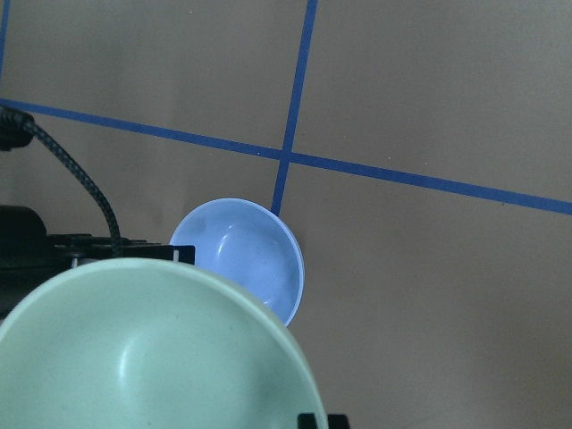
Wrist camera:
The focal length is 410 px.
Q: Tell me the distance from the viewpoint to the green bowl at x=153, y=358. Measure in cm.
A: 19 cm
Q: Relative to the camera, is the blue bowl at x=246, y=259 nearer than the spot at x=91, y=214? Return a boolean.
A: True
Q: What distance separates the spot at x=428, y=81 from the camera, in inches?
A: 14 in
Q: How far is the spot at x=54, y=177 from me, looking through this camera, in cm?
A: 50 cm
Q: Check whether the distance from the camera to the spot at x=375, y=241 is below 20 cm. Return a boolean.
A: False
